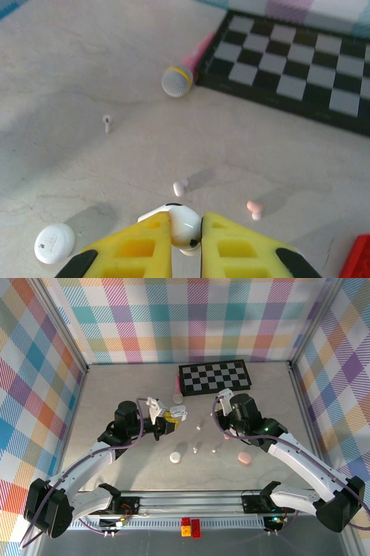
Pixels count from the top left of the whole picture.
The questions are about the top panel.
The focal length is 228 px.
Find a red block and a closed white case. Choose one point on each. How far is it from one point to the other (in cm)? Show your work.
Red block: at (358, 255), depth ≈ 26.8 cm
Closed white case: at (55, 244), depth ≈ 29.2 cm
Difference in the image plane ≈ 37.4 cm
Depth difference = 29.2 - 26.8 = 2.4 cm
Straight-line distance = √(difference in the image plane² + depth difference²) = √(37.4² + 2.4²) = 37.5 cm
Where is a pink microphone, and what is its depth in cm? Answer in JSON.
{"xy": [176, 81], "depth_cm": 38.2}
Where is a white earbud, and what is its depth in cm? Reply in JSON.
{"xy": [185, 227], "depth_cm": 8.4}
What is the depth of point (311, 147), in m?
0.35
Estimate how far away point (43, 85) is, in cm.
44.9
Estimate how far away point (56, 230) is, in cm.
30.0
